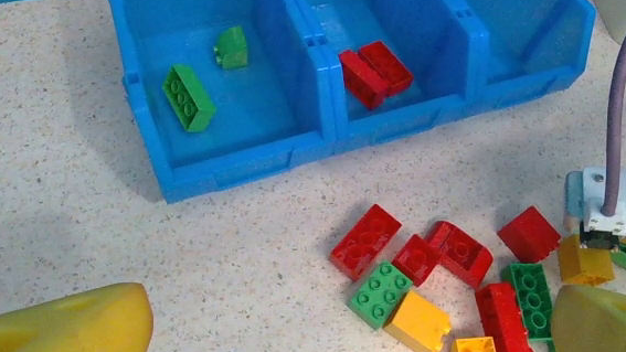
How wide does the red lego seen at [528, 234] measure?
43 millimetres
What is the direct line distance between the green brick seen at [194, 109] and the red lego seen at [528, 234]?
331 millimetres
